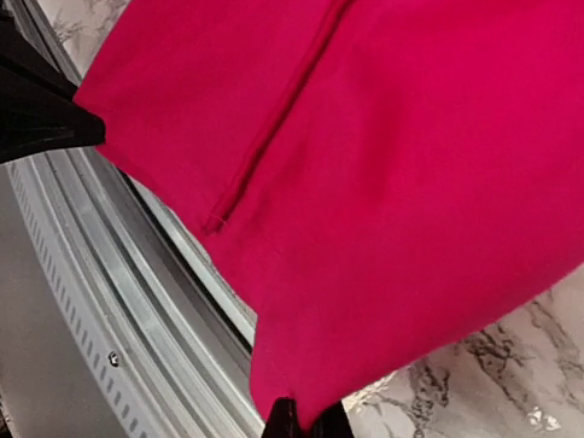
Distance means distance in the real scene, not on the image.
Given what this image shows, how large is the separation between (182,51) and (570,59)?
154 millimetres

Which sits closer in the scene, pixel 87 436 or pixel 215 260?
pixel 215 260

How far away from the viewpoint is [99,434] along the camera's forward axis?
274 millimetres

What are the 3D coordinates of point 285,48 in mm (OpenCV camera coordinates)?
(-2, -63, 147)

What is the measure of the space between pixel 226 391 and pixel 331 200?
10.8 cm

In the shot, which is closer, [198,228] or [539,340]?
[539,340]

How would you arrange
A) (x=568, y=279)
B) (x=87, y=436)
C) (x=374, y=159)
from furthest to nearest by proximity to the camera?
(x=87, y=436) → (x=374, y=159) → (x=568, y=279)

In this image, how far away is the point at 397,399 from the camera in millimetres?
134

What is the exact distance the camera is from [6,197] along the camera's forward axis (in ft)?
1.252

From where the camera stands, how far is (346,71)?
0.133 meters

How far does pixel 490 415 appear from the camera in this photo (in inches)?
4.49

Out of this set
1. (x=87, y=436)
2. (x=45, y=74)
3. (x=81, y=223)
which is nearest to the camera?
(x=45, y=74)

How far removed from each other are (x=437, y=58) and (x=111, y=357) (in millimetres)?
246

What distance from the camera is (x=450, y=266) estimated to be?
114 millimetres

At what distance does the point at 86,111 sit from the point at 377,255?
150 mm

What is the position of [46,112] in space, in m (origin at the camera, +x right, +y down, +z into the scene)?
(-0.114, -0.048, 0.165)

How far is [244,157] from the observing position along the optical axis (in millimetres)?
159

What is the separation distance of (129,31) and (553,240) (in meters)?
0.208

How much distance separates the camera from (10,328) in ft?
1.340

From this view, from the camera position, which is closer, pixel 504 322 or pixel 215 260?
pixel 504 322

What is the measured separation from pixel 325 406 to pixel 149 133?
0.146 metres

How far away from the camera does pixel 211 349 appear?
188mm

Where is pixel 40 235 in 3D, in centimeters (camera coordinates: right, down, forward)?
(-21.6, 1.6, 31.4)
